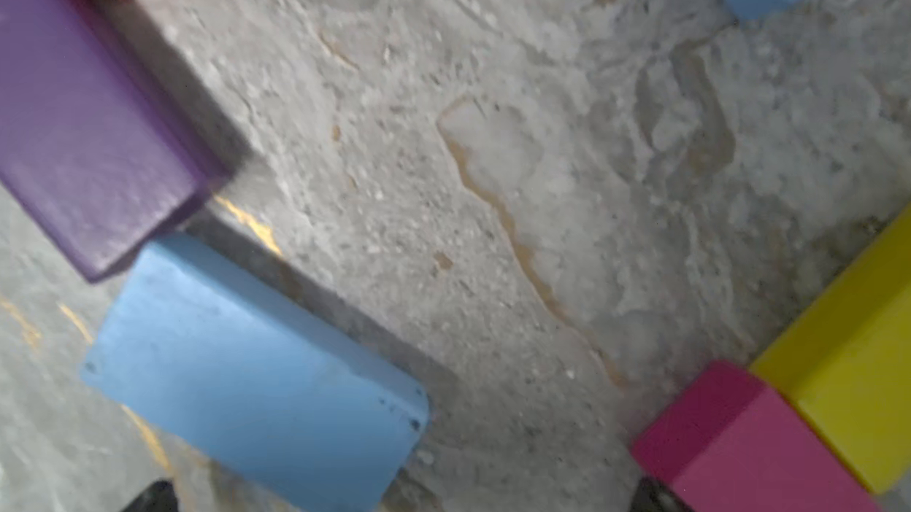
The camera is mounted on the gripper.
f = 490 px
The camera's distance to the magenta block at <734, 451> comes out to 3.8 inches.
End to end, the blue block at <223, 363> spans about 2.4 inches.
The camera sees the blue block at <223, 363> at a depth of 3.6 inches.
